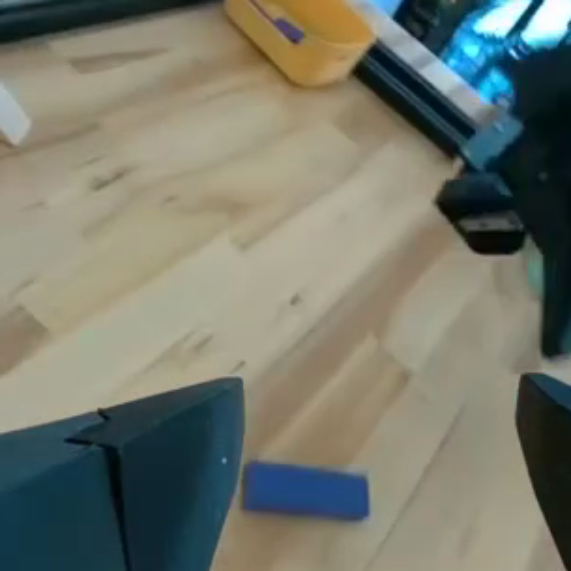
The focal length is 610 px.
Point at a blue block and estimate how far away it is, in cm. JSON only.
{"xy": [304, 491], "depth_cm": 34.7}
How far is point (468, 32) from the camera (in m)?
2.605
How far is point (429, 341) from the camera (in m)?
0.490
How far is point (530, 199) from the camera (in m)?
0.300
